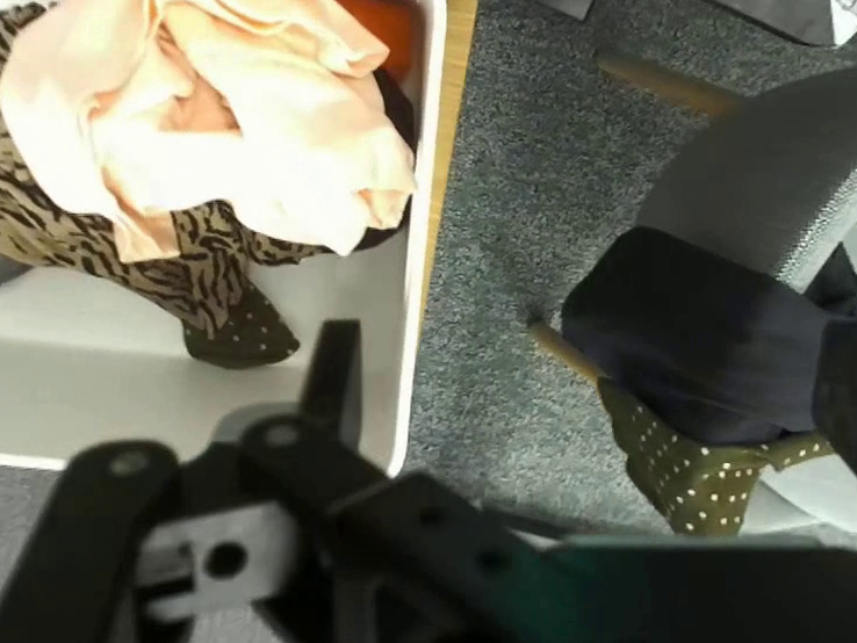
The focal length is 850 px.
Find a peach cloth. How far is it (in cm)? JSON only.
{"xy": [188, 86], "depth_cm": 44.8}
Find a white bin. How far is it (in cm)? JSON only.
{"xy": [34, 370], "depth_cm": 57.9}
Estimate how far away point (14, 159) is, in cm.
52.1
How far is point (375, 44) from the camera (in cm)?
47.7
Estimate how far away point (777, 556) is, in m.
0.095
